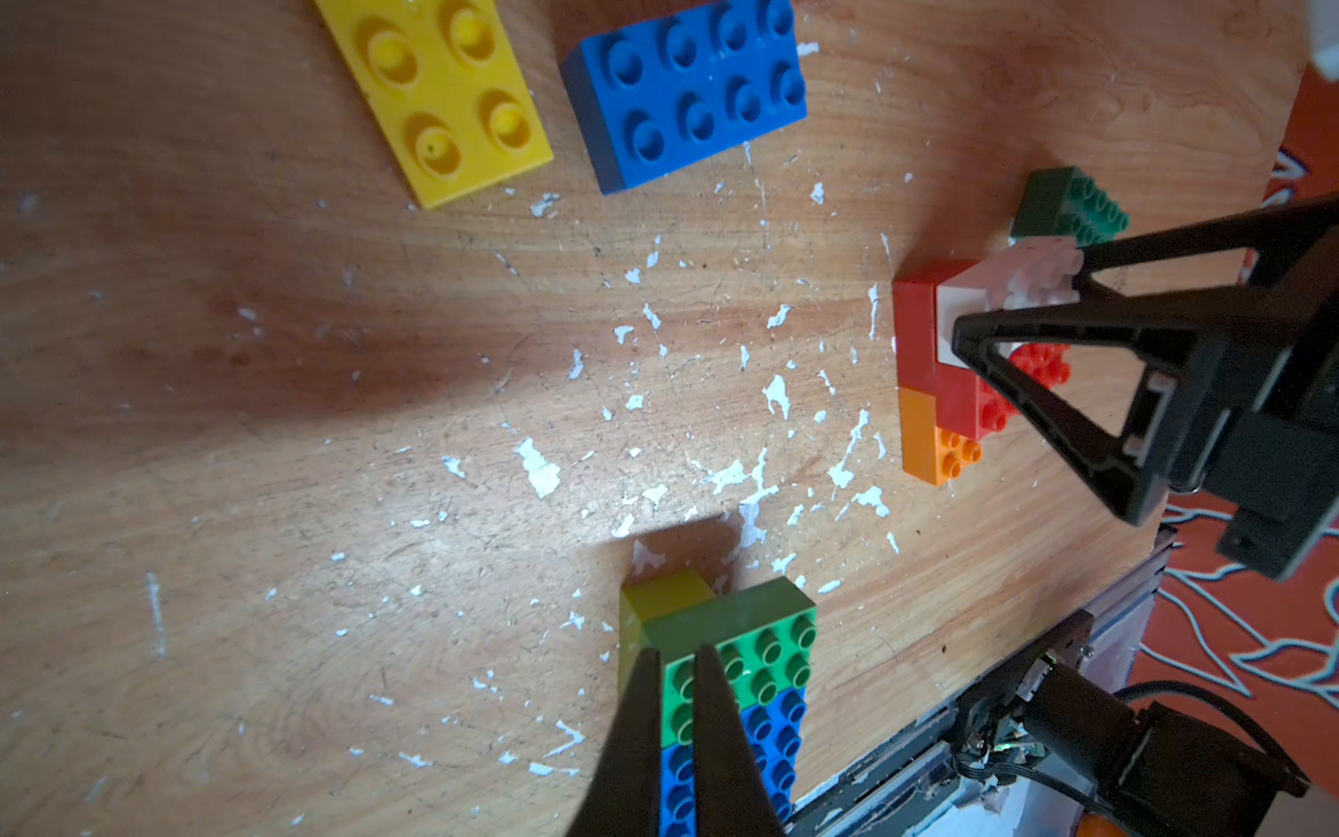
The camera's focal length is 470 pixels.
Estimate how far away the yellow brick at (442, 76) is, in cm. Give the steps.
Real size ≈ 3.1 cm
Opposite edges: (370, 106), (511, 49)
Apparent size = √((511 − 370)² + (106 − 49)²) = 152 px
Distance from the camera = focal length × real size / apparent size = 470 × 3.1 / 152 = 9.6 cm
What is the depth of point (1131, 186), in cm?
28.7
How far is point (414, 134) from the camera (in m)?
0.10
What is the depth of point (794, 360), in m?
0.19
